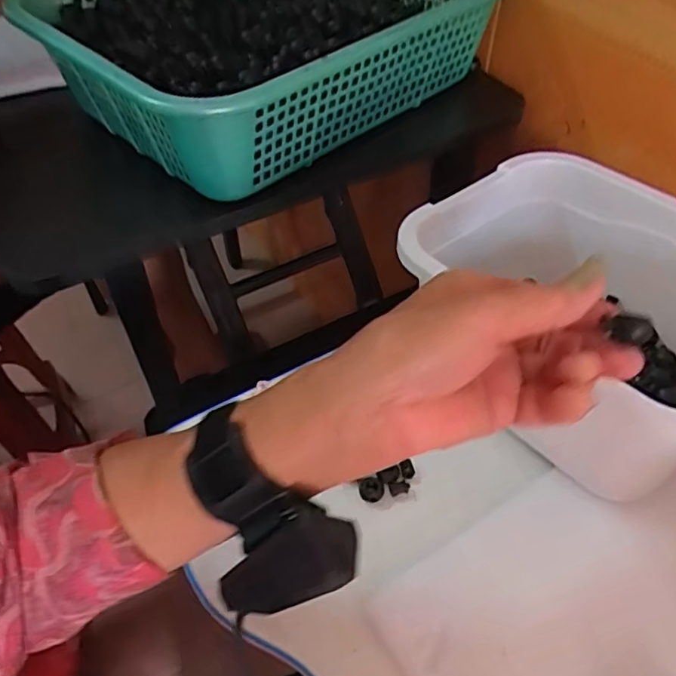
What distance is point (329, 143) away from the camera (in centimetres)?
51.7

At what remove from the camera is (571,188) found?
0.484 meters

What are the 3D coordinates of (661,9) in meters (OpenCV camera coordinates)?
(0.252, -0.255, 0.484)

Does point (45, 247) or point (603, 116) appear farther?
point (45, 247)

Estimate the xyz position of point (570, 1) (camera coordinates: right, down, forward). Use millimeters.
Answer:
(199, -286, 530)

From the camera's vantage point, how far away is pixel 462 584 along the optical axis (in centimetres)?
37.1

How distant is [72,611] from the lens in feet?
0.978

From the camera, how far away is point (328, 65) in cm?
43.2

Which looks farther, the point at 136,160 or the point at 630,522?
the point at 136,160

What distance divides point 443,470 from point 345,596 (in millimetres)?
115

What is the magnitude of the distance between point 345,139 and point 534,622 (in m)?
0.404

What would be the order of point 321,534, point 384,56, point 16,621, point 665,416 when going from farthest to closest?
1. point 384,56
2. point 665,416
3. point 16,621
4. point 321,534

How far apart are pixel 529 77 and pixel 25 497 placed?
55.1 centimetres

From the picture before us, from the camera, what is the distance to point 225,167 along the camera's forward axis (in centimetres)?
45.4

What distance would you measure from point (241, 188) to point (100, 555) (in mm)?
298

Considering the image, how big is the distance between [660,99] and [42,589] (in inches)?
22.61

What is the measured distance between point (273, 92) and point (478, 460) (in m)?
0.294

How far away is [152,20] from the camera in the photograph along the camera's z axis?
0.513 m

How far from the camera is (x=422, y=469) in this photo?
432mm

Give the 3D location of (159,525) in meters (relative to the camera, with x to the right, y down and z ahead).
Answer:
(-0.088, 0.093, 0.284)

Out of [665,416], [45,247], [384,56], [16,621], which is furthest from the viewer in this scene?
[45,247]

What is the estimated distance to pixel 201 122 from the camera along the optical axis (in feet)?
1.322

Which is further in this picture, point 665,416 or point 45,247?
point 45,247
